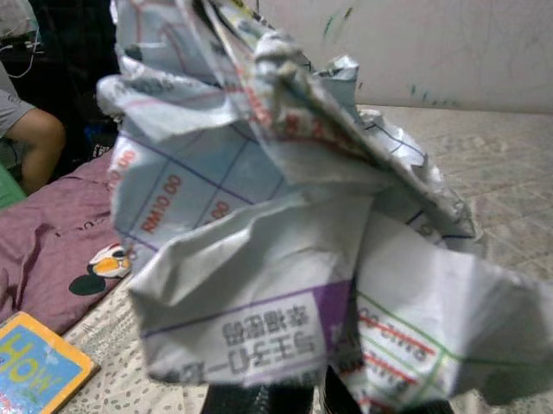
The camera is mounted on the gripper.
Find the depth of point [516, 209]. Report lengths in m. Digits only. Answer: 0.675
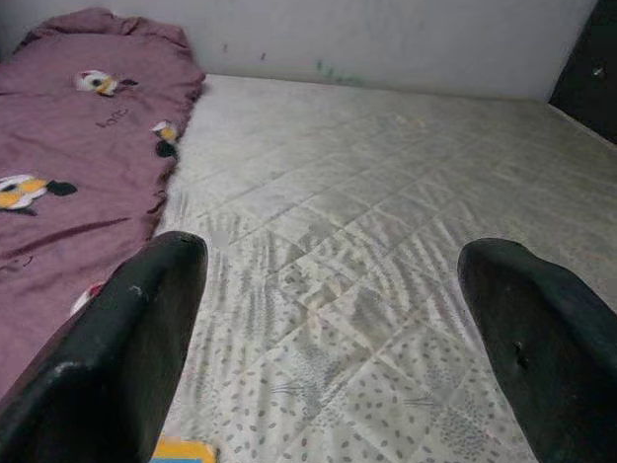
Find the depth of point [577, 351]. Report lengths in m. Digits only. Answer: 0.060
